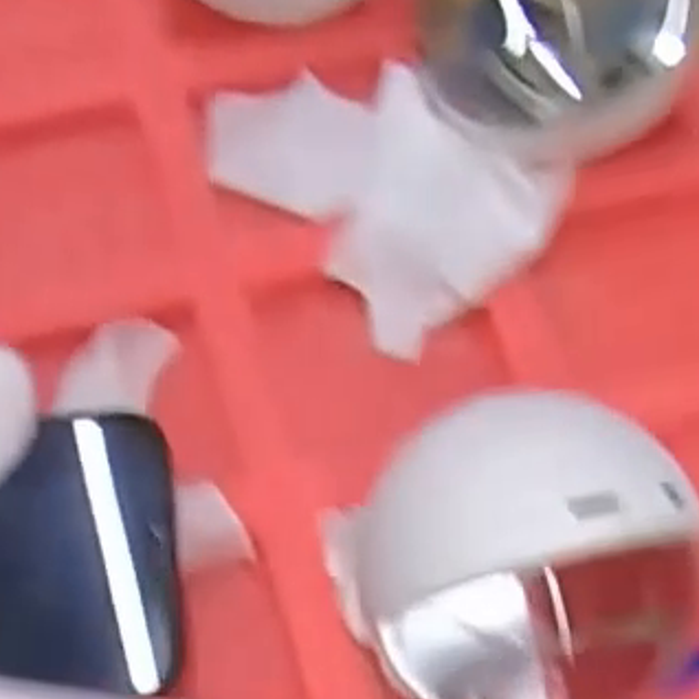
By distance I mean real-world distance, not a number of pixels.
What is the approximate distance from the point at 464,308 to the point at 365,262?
3.0cm

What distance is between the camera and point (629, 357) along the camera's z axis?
35.5cm

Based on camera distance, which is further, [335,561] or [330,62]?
[330,62]

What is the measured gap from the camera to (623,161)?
375 mm

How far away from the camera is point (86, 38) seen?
392mm

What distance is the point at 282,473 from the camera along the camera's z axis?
33.0 cm

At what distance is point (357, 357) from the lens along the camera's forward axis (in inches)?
13.88

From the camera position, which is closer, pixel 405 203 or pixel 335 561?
pixel 335 561

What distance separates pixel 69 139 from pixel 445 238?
4.50 inches

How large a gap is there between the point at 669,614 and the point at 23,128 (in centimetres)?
22.5

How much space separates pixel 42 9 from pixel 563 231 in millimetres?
174

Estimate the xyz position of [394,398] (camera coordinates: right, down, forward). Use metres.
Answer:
(0.012, 0.013, 0.347)

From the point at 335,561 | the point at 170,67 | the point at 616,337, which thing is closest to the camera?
the point at 335,561

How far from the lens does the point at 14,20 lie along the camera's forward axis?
39.4 centimetres

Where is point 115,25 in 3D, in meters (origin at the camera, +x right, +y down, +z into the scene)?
(-0.072, -0.100, 0.395)

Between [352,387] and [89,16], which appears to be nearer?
[352,387]

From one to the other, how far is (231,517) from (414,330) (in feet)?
0.250

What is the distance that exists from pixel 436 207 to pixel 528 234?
1.04 inches

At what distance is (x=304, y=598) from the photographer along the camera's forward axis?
0.315 m

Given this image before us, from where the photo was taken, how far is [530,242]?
13.98 inches

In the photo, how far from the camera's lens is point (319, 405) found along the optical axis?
13.52 inches

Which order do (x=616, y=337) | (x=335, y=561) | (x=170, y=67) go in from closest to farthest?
(x=335, y=561), (x=616, y=337), (x=170, y=67)

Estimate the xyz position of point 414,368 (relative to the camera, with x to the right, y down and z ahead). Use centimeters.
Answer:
(1.8, 0.5, 35.2)
